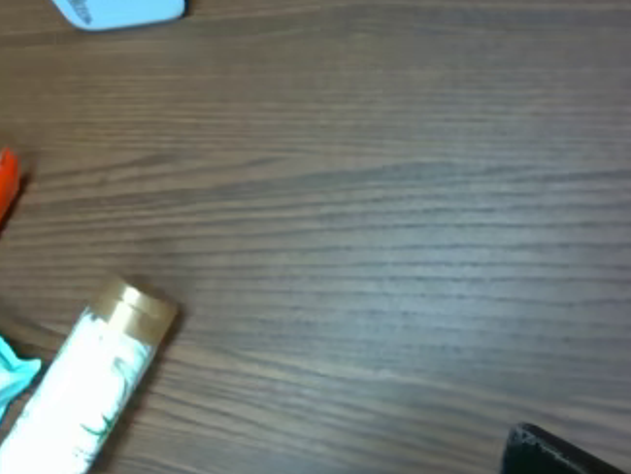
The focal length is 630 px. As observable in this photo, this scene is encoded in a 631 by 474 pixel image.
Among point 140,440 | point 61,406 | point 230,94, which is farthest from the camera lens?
point 230,94

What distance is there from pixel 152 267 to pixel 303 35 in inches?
6.97

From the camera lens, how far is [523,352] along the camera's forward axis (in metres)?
0.354

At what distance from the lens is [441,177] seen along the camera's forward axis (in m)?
0.378

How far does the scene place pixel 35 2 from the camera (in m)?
0.446

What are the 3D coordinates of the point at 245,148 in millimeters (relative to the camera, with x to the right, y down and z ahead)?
(-45, -56, 399)

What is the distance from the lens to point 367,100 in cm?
39.3

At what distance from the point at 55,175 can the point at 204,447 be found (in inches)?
8.23

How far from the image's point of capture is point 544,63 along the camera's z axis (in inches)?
15.05

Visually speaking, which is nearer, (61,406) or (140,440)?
(61,406)

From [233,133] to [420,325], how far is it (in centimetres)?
16.2

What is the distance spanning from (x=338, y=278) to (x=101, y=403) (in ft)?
0.502

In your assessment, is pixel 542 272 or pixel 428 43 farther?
pixel 428 43

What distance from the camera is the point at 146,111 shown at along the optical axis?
414 mm

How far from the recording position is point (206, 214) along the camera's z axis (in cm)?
39.4

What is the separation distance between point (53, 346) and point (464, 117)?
11.47 inches

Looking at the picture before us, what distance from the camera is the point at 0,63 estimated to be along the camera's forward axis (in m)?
0.442

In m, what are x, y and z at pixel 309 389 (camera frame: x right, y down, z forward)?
(-0.005, 0.086, 0.365)

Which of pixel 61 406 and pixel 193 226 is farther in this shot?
pixel 193 226

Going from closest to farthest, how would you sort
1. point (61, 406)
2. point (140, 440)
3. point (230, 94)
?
1. point (61, 406)
2. point (140, 440)
3. point (230, 94)

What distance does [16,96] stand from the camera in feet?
1.422

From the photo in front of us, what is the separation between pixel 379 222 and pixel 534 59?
0.413 feet

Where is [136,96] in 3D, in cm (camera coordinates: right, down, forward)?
(-12.2, -9.7, 41.8)
